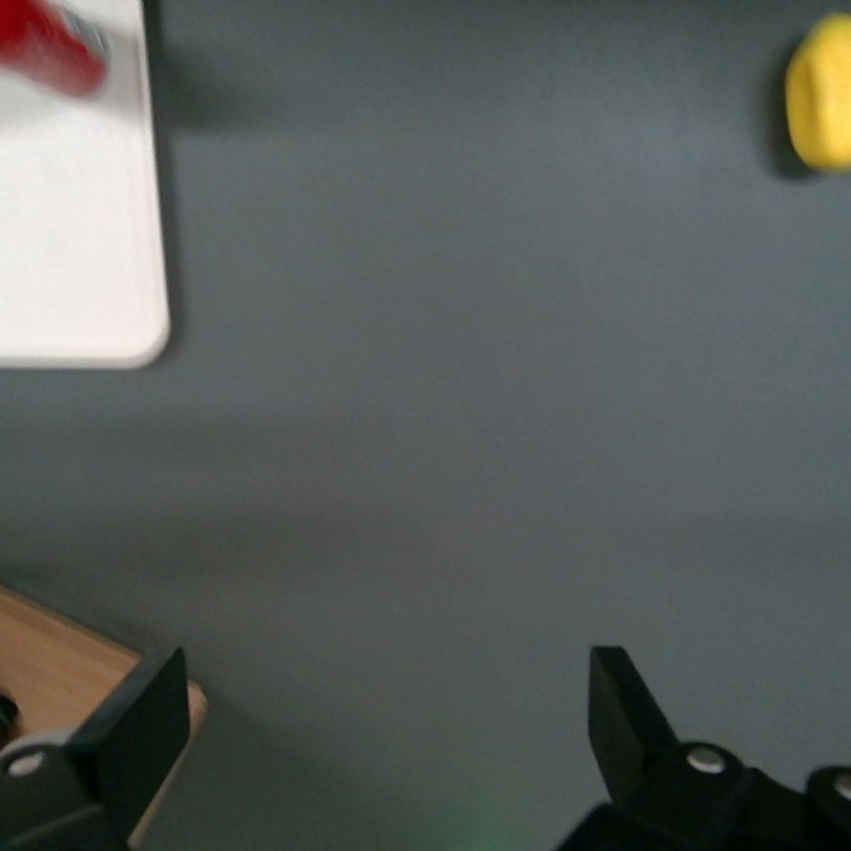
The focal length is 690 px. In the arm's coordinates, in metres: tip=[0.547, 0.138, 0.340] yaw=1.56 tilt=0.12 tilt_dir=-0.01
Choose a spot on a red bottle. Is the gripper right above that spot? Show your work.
Red bottle: pixel (4, 41)
Where the gripper would land: (410, 382)
Offset right in the picture ≈ -0.196 m
Offset up in the picture ≈ 0.199 m
Picture right, in the arm's axes = (cos(yaw), sin(yaw)) = (cos(1.56), sin(1.56)) = (0.011, 1.000)
Picture up, in the arm's axes = (-sin(yaw), cos(yaw)) = (-1.000, 0.011)
Move = offset right × picture right + offset up × picture up = -0.196 × (0.011, 1.000) + 0.199 × (-1.000, 0.011) = (-0.201, -0.194) m
Goal = tip + move = (0.547, 0.138) + (-0.201, -0.194) = (0.346, -0.056) m
Distance to move = √((-0.201)² + (-0.194)²) = 0.279 m
Lined up (within 0.02 m)? 0.279 ≥ 0.02, so no
